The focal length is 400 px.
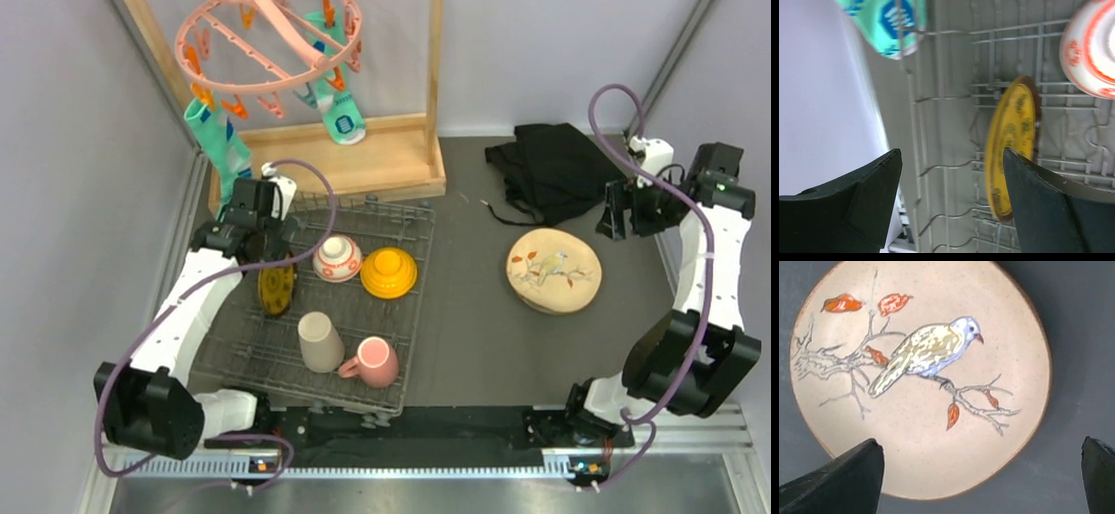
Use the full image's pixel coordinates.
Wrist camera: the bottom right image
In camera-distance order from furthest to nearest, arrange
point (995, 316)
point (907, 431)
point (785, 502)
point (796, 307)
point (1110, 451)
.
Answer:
1. point (796, 307)
2. point (907, 431)
3. point (995, 316)
4. point (1110, 451)
5. point (785, 502)

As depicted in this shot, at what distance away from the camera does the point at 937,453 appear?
32.4cm

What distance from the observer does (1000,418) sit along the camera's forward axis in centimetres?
31.2

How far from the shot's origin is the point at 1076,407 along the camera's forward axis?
32.5 centimetres

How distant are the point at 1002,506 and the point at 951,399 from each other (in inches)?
4.23

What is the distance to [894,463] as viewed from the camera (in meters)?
0.328

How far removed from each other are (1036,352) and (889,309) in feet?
0.395

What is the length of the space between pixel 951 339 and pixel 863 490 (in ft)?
0.669

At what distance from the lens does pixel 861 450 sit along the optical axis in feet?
0.434

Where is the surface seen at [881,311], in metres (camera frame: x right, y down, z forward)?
(-0.051, -0.059, 0.326)

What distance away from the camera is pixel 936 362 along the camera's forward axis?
0.322 m

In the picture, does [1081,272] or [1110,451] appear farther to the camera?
[1081,272]

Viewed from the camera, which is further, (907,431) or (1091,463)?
(907,431)

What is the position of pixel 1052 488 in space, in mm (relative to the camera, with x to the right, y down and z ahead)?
(91, 87, 337)

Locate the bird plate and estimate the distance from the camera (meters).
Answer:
[920,365], 0.325 meters

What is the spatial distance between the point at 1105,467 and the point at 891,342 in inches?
9.35

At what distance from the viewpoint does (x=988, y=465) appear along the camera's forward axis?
308mm

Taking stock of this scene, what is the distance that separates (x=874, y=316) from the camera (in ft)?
1.076
